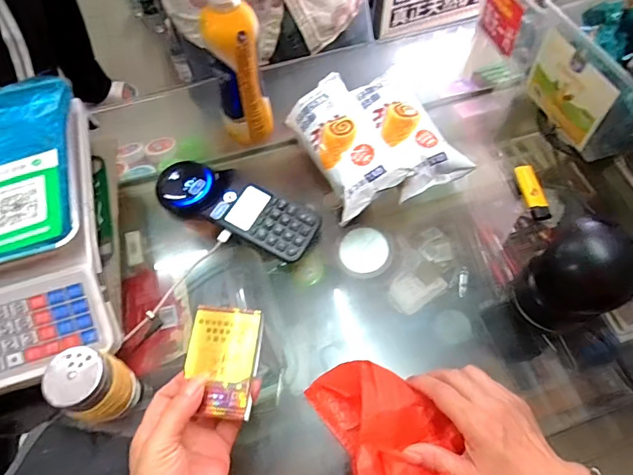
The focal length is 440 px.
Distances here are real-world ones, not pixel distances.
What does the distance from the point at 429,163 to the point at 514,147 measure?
13.93 inches

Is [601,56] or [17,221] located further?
[601,56]

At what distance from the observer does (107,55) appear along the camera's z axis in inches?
87.43

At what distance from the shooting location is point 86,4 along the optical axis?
208.8cm

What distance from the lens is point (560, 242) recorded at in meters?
0.404

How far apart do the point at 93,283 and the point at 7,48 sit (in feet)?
4.405

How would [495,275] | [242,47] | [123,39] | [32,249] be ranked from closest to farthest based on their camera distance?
1. [32,249]
2. [242,47]
3. [495,275]
4. [123,39]

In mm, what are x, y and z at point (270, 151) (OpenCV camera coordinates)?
(-65, -121, 619)

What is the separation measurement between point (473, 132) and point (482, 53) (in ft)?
0.585

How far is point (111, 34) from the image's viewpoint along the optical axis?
217.4cm

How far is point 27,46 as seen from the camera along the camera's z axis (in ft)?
4.496

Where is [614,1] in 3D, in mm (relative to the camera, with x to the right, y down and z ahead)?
(365, -289, 538)

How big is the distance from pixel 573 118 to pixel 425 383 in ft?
1.337

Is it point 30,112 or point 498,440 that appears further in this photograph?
point 30,112

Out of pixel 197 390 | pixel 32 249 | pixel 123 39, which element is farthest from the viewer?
pixel 123 39

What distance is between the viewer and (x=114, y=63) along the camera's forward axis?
7.327ft

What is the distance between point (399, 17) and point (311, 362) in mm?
1644

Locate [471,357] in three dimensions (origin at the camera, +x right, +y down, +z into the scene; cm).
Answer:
(29.6, 22.9, 83.6)

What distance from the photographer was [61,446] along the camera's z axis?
0.408m

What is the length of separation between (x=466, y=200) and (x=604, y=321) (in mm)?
295

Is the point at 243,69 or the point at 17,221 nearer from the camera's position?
the point at 17,221

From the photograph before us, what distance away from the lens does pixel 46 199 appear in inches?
17.45

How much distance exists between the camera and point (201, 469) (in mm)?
332
